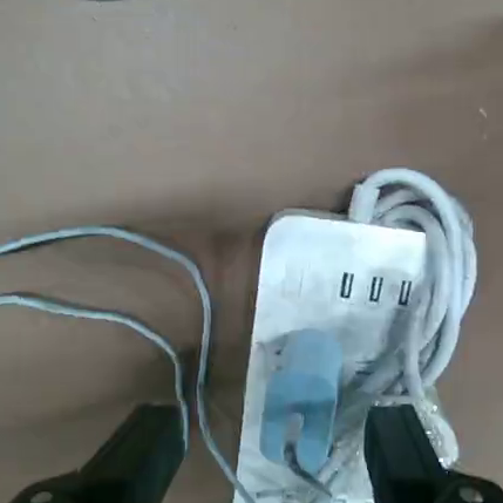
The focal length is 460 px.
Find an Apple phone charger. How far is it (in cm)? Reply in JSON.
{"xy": [300, 388], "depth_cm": 17.5}
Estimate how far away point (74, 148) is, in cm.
19.5
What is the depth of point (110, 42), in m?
0.187
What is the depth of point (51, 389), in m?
0.222
